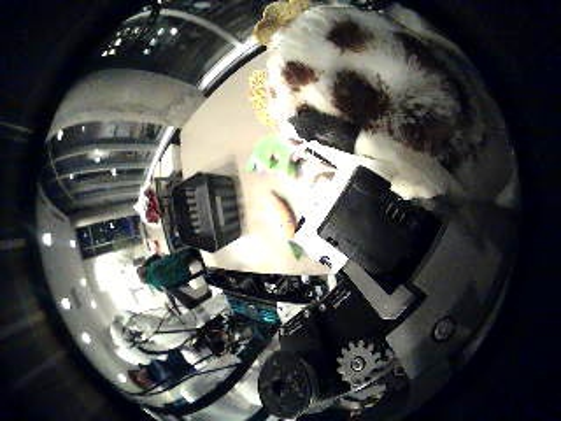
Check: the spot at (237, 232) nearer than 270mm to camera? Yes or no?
No.
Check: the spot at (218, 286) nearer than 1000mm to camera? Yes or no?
Yes.
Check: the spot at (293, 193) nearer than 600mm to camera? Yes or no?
Yes.
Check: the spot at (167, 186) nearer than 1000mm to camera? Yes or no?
No.
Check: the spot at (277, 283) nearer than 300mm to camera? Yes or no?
No.
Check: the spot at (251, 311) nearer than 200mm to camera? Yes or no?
No.
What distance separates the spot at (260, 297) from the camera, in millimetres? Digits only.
479
